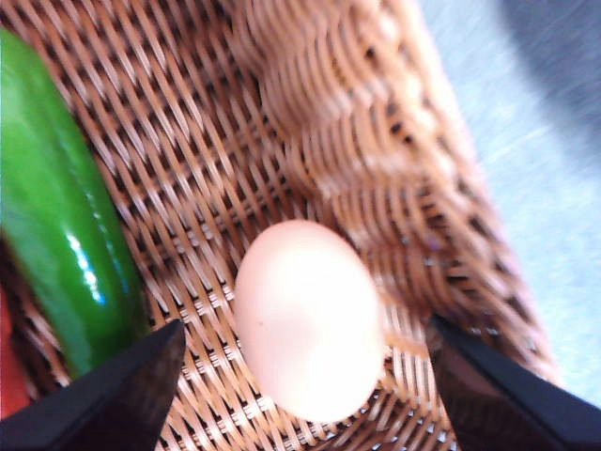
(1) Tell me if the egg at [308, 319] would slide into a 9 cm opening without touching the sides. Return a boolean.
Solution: true
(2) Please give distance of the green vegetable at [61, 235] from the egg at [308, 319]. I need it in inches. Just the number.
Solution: 2.7
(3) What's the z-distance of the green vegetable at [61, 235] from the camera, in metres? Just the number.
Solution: 0.110
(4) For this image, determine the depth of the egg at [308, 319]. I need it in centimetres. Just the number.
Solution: 11.9
